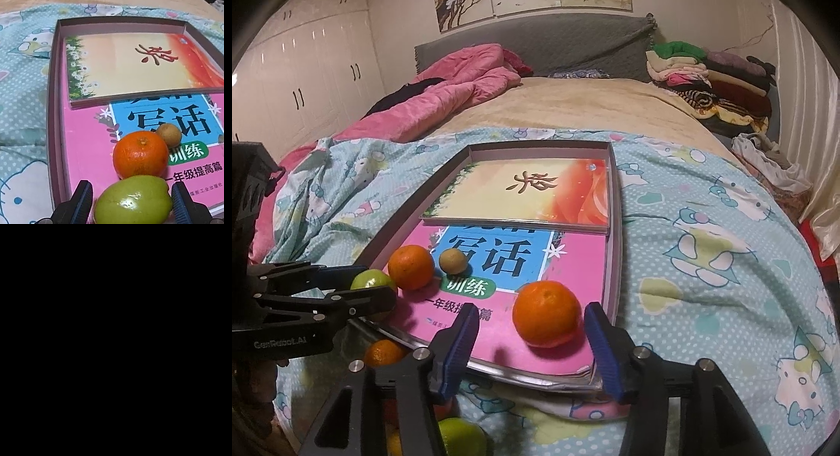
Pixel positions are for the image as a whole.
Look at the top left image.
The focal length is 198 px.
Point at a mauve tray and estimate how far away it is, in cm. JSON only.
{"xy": [56, 95], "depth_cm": 18.2}
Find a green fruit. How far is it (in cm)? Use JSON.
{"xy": [132, 205], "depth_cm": 10.3}
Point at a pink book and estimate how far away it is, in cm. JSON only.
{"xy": [87, 159], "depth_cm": 15.9}
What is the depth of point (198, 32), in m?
0.29
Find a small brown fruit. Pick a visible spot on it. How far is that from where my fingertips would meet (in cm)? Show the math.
Where the fingertips would meet: at (133, 186), depth ≈ 13.1 cm
Small brown fruit: at (169, 134), depth ≈ 16.2 cm
Forward = object depth − fingertip depth = 16.2 − 13.1 = 3.1 cm
Right of the fingertips ≈ 3.0 cm
Down from the fingertips ≈ -3.5 cm
Straight-line distance = √(forward² + right² + down²) = √(3.1² + 3.0² + (-3.5)²) = 5.6 cm
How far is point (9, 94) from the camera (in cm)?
17.7
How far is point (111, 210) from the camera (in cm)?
10.4
